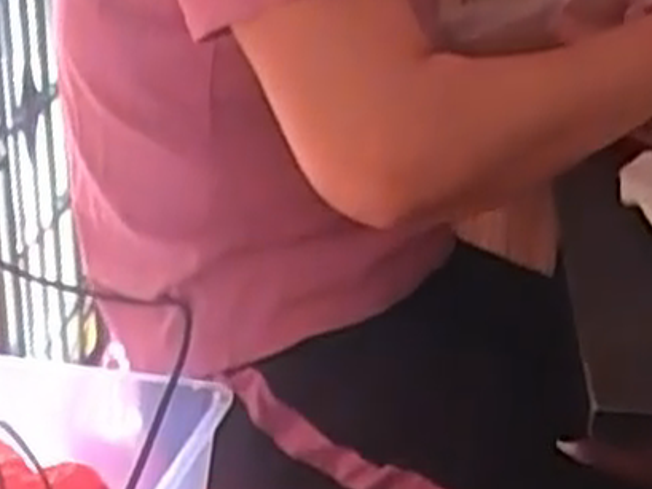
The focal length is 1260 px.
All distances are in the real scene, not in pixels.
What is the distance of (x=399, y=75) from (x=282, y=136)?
106 millimetres

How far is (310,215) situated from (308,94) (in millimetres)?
129

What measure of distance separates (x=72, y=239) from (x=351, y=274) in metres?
0.898

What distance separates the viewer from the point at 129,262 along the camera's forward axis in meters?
0.915

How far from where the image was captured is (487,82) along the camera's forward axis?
2.282 feet

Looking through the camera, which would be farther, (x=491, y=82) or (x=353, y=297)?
(x=353, y=297)

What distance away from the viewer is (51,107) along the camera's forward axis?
1.589 m

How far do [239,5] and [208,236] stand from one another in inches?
8.71

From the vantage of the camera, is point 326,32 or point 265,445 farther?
point 265,445

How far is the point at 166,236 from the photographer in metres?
0.889

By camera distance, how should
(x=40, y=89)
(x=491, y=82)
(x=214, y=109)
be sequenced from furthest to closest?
(x=40, y=89) → (x=214, y=109) → (x=491, y=82)

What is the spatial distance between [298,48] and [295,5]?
0.033 metres

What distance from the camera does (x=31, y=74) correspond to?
1503 millimetres

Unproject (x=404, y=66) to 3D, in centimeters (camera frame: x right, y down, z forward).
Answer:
(4.3, -9.8, 69.7)

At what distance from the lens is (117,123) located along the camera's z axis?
86.8 cm

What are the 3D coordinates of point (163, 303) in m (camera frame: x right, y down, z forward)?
(-0.119, 0.043, 0.917)

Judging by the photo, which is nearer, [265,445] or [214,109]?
[214,109]

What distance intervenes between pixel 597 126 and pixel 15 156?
91.7 centimetres

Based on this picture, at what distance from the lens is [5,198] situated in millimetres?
1468

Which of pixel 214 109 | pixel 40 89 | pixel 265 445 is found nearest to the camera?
pixel 214 109

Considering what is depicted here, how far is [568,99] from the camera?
712mm

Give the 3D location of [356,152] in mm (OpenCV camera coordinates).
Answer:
(17, -53, 729)

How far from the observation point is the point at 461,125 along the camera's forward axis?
27.28 inches
